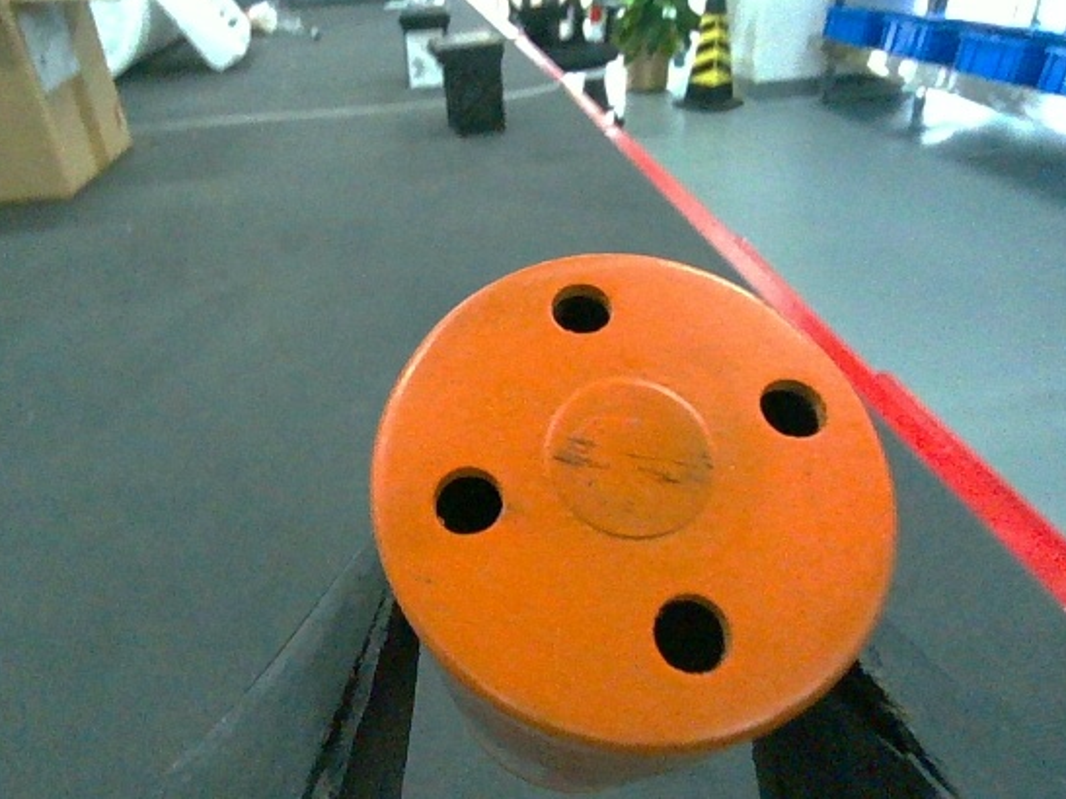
[request] Could you tell me the width of the orange cap? In m, please.
[reply] 0.043 m, roughly.
[request] What depth would a depth sensor at the camera report for the orange cap? In m, please.
[reply] Somewhere near 0.064 m.
